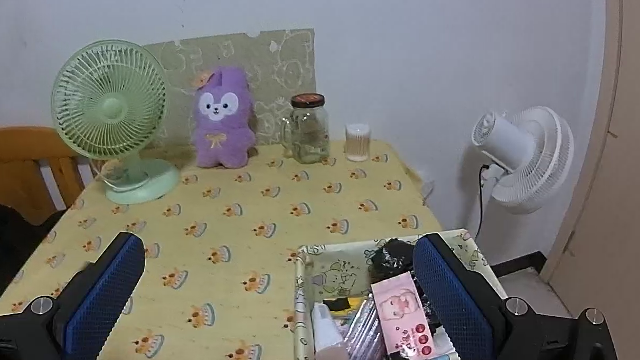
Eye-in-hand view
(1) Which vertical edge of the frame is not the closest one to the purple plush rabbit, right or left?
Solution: Right.
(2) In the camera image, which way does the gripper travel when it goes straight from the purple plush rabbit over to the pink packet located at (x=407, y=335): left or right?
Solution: Right.
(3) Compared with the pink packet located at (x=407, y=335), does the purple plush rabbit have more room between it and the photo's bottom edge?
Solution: Yes.
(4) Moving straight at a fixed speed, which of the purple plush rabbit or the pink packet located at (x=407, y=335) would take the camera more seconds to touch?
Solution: The purple plush rabbit.
